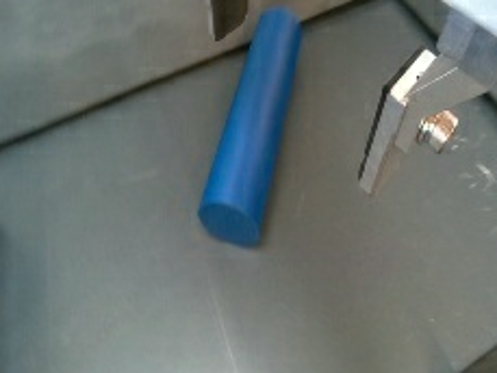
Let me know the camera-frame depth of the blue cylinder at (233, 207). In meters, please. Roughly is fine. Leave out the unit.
0.20
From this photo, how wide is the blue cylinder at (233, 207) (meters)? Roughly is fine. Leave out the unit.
0.04
